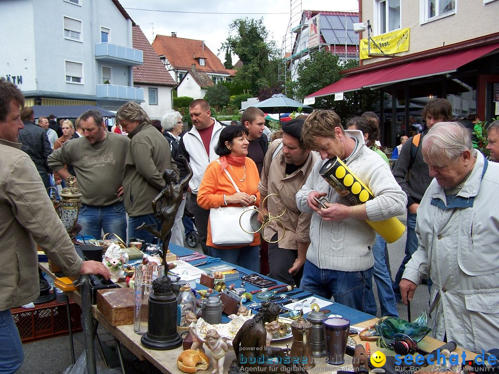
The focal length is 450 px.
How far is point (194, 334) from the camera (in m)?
1.859
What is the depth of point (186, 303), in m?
2.281
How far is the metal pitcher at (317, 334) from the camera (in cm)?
183.2
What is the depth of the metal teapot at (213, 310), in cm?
210.0
